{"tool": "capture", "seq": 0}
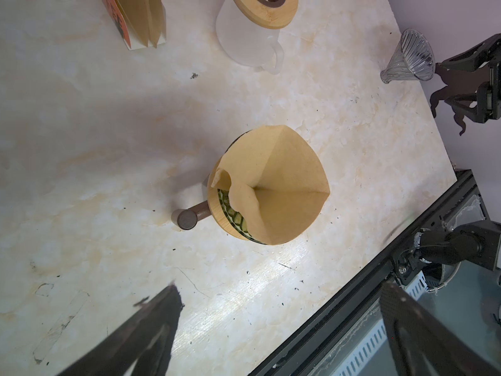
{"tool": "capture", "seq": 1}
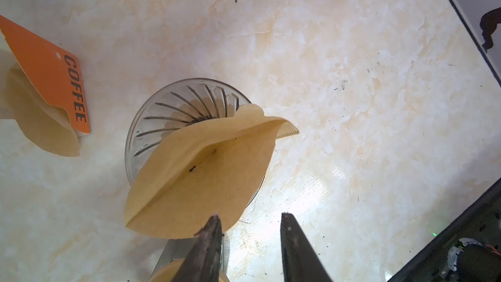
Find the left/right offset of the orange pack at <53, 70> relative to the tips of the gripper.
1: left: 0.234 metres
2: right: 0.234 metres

1: left: 0.234 metres

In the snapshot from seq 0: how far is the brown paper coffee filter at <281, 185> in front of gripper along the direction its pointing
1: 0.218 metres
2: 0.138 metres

2: 0.138 metres

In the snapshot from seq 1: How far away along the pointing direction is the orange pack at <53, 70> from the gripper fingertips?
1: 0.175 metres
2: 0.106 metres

1: 0.175 metres

